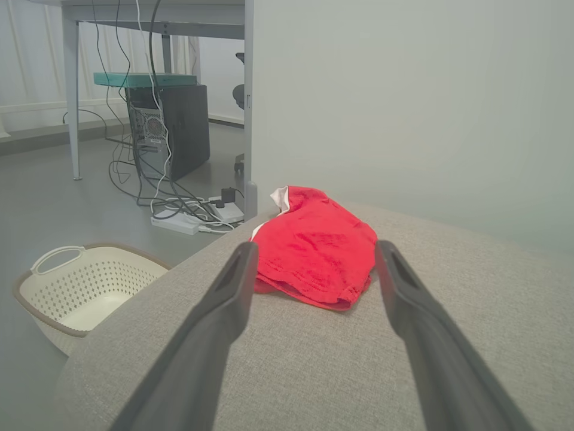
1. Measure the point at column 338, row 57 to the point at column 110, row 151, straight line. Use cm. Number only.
189.5
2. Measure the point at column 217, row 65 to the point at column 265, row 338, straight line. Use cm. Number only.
340.5
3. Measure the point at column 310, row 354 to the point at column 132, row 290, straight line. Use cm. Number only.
73.4
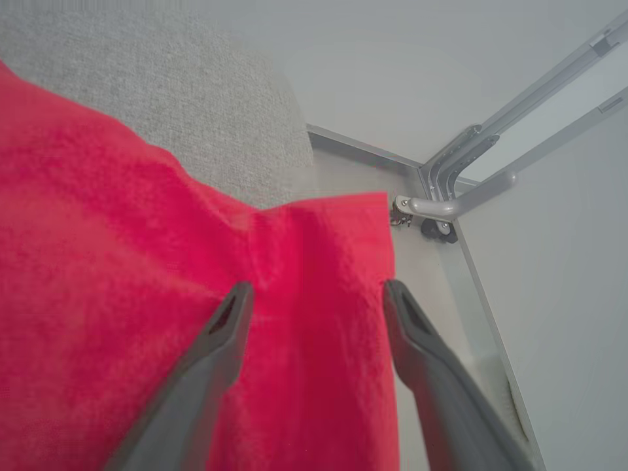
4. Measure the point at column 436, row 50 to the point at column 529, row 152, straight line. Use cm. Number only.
28.9
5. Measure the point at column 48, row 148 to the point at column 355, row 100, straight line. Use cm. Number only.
62.1
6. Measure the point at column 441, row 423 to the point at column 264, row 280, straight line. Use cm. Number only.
8.7
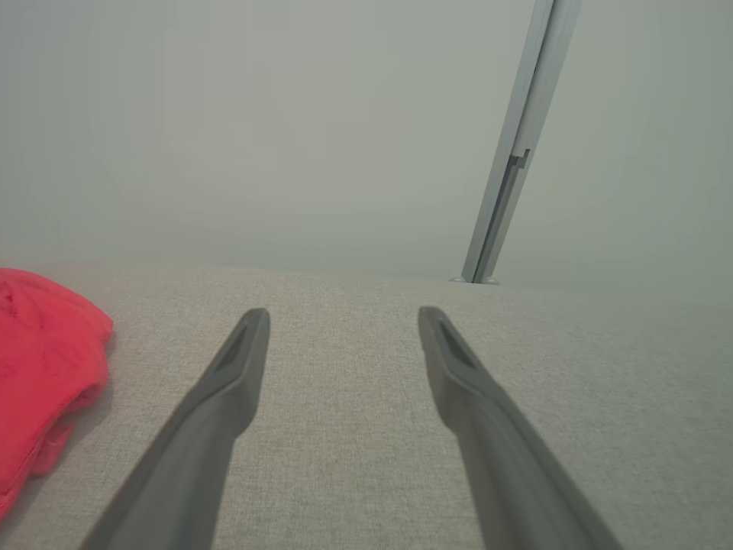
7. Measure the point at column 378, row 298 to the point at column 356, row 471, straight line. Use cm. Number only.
20.9
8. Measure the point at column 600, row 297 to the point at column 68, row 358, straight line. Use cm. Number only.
54.3
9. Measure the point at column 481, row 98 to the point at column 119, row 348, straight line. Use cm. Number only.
63.4
